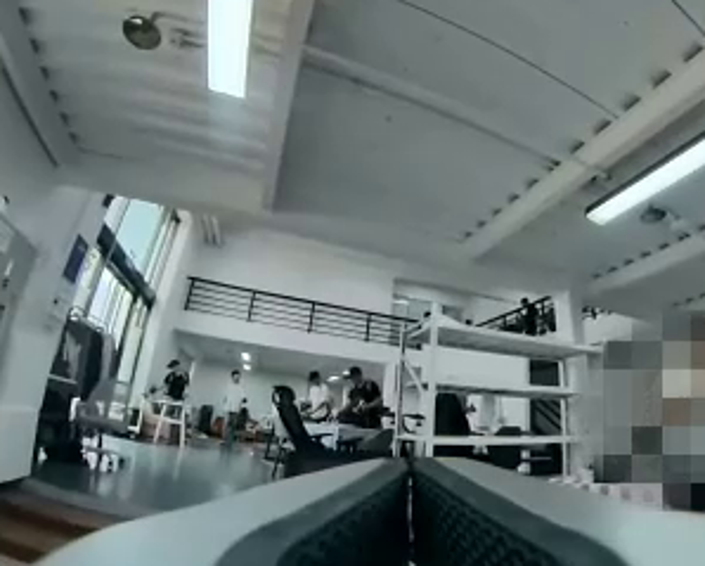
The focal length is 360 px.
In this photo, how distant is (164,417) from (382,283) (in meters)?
4.124

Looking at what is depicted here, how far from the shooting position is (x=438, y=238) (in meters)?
3.470

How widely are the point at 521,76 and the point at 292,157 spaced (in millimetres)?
1699

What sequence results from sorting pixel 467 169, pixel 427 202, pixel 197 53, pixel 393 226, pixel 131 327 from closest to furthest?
pixel 197 53
pixel 467 169
pixel 427 202
pixel 393 226
pixel 131 327

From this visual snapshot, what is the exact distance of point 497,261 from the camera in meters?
3.654

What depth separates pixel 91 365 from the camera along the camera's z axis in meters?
3.564

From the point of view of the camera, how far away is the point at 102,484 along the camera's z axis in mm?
2555

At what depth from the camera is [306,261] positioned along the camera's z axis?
567.3cm

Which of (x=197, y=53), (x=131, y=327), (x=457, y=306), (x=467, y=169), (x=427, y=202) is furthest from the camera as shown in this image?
(x=457, y=306)

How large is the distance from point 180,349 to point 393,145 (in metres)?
4.822

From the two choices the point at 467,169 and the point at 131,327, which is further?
the point at 131,327

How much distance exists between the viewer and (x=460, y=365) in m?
5.643

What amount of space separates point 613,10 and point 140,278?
597.9 cm

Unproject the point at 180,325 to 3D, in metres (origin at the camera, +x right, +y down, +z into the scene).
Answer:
(-2.580, 0.633, 5.166)

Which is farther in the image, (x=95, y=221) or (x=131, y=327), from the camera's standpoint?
(x=131, y=327)

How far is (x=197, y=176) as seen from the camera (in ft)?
9.671

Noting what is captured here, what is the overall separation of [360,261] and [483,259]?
2547 millimetres

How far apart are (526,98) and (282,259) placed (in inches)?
173.99

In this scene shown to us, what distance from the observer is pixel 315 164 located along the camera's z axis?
8.790ft

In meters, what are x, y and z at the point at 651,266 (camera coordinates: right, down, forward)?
(3.231, -0.180, 3.058)

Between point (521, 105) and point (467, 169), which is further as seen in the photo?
point (467, 169)

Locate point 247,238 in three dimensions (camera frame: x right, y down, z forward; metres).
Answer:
(-1.678, -0.708, 5.599)

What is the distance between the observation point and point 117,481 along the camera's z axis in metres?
2.734
